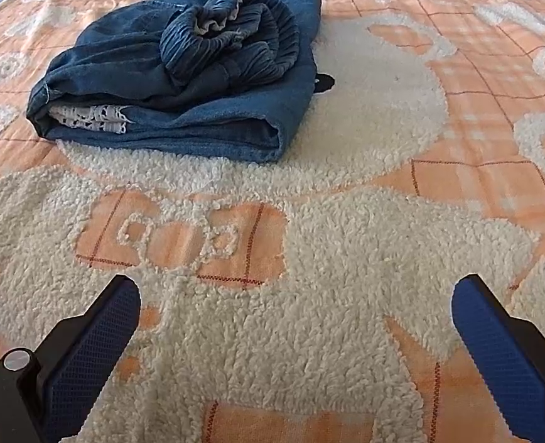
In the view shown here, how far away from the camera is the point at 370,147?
0.207 metres

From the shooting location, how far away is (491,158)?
19.2 cm

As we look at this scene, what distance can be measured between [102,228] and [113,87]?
81mm

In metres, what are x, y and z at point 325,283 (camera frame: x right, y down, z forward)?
(0.021, 0.025, 0.154)

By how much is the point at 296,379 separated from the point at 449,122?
18.0 cm

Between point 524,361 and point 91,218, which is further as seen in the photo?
point 91,218

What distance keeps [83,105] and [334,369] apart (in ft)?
0.662

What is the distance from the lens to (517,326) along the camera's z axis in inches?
3.06

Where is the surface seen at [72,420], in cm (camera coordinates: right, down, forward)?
(-4.5, 4.6, 7.1)

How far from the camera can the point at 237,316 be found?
0.148 m

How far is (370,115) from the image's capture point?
230mm

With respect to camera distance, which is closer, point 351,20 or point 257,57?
point 257,57

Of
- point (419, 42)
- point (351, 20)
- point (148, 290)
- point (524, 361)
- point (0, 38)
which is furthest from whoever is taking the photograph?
point (0, 38)

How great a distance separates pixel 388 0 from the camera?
1.180 ft

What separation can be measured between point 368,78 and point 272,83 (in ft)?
0.249

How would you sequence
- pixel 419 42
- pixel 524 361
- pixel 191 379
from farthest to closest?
pixel 419 42
pixel 191 379
pixel 524 361

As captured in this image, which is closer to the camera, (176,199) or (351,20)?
(176,199)

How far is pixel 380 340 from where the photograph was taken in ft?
0.445

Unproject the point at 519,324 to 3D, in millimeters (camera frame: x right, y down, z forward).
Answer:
(59, 27, 78)

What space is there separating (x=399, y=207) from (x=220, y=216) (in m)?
0.085

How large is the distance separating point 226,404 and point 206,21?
0.676 feet

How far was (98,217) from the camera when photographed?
18.7 centimetres

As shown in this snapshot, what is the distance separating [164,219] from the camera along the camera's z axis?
7.21 inches
